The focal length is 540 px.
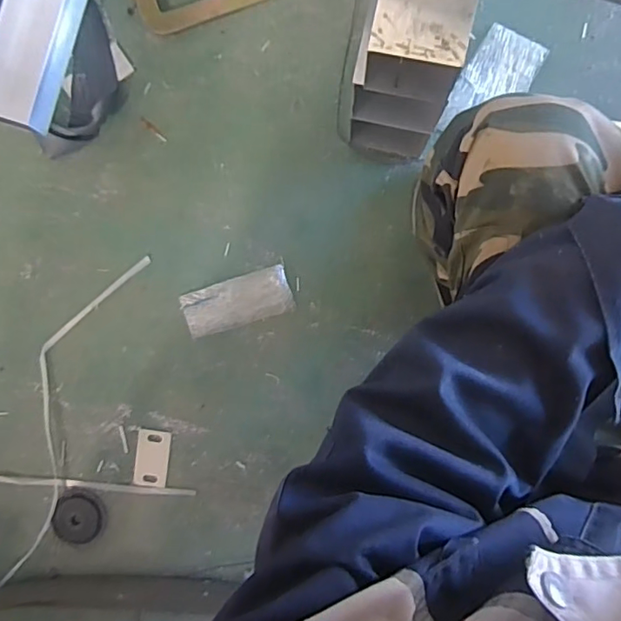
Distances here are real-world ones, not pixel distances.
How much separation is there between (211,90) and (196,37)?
94mm

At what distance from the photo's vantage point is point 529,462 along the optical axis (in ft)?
1.294

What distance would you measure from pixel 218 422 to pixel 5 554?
0.416m

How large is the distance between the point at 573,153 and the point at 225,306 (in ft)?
1.923

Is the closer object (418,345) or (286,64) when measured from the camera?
(418,345)

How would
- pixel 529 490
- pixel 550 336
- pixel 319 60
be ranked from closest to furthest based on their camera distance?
pixel 550 336, pixel 529 490, pixel 319 60

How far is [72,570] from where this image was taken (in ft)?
2.885

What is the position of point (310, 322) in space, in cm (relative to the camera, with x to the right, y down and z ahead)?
(0.1, 1.9, 87.1)

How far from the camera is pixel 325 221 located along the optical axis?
34.29 inches

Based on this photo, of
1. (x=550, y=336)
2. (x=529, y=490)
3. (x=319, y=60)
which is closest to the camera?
(x=550, y=336)

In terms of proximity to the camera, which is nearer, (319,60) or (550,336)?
(550,336)

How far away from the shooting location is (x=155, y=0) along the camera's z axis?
0.870m

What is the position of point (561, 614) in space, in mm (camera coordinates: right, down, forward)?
(100, 121, 215)

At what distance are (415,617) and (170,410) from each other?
67.9 cm

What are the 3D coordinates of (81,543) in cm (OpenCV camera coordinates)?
(-37.5, 38.0, 88.3)

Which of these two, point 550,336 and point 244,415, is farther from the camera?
point 244,415

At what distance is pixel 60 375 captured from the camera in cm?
88.6

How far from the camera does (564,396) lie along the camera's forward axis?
1.187 ft

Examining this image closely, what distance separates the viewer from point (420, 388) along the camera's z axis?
0.360 metres

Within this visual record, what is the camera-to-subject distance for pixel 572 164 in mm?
398

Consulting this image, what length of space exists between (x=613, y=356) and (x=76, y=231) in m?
0.804

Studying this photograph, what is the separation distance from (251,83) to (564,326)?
2.271 ft

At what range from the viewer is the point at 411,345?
0.388 meters
